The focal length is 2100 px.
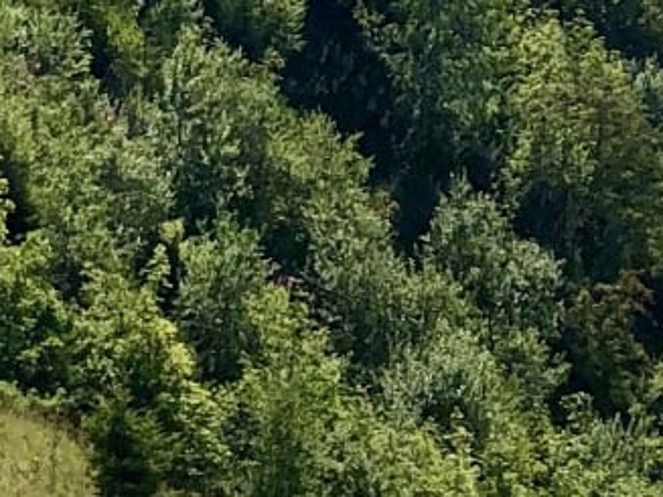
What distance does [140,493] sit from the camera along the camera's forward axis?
48.5 m

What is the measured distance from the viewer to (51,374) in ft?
260

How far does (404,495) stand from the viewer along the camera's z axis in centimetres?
7382

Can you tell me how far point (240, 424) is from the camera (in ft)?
256

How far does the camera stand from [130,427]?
162 ft

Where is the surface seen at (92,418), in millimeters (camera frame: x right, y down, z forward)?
(-5958, 4272, 52754)

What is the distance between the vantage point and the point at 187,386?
78.1 m

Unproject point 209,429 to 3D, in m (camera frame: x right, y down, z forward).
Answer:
(-4.19, 6.29, 73.21)

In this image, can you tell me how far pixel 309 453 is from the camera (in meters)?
74.5

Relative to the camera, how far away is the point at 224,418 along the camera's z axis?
77325mm

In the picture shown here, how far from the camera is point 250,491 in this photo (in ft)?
226
